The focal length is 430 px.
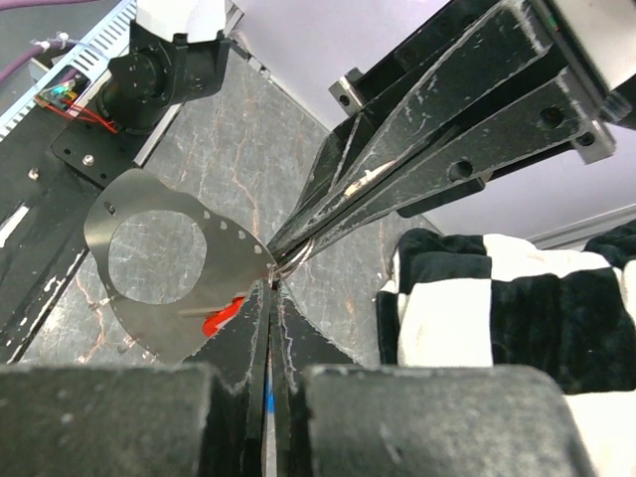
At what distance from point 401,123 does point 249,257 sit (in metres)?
0.078

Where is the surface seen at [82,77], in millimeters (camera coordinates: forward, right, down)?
(442, -255, -176)

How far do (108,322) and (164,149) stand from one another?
0.694 feet

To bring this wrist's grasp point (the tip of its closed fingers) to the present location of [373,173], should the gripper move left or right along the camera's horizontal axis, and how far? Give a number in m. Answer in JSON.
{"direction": "right", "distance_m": 0.037}

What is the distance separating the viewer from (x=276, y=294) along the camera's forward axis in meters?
0.127

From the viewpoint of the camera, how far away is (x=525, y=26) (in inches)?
5.49

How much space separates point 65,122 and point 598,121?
1.437 feet

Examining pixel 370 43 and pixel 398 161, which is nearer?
pixel 398 161

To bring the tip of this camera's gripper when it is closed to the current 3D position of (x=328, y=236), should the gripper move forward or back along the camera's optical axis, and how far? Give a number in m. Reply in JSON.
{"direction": "forward", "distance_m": 0.024}

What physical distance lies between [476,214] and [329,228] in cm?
80.0

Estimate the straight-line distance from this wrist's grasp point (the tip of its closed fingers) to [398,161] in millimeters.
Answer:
68

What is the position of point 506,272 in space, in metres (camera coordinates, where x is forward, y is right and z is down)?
(0.622, 0.259, 0.048)

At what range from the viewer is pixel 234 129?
57.4 cm

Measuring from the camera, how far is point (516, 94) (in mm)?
153

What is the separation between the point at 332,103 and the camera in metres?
0.769

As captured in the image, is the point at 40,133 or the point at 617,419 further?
the point at 617,419

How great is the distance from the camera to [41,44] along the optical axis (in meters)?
0.413

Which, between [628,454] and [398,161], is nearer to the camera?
[398,161]

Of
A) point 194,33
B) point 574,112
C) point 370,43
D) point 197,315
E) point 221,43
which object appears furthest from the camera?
point 370,43

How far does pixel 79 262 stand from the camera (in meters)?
0.380

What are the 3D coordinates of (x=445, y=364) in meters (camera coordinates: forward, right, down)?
(0.563, 0.161, 0.160)

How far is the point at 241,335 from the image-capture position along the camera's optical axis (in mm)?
92

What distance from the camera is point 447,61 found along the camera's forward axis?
15.0 cm

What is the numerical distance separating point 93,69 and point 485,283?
1.837 feet

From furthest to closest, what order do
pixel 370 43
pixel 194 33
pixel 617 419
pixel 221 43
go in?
pixel 370 43 > pixel 617 419 > pixel 221 43 > pixel 194 33

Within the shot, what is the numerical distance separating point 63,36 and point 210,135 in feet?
0.631

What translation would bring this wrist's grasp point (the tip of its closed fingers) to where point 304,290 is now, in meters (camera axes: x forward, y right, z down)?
(0.416, -0.002, 0.051)
